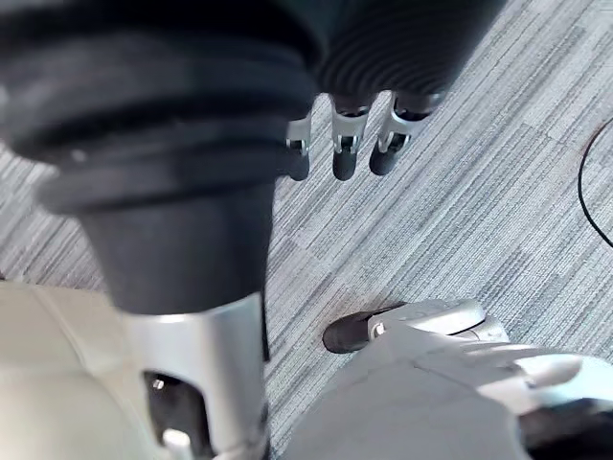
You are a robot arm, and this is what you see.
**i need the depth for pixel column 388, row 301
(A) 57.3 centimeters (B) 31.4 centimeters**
(A)

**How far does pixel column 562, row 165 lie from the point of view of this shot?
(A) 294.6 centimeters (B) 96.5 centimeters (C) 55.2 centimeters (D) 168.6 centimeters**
(C)

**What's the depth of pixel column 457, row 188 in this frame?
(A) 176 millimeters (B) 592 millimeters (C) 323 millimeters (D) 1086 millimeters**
(B)

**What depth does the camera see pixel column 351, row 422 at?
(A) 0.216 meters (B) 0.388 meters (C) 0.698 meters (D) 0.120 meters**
(D)

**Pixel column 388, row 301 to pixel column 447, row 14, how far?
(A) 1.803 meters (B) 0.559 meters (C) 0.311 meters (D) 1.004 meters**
(B)

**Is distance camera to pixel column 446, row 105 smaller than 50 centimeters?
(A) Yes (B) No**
(B)

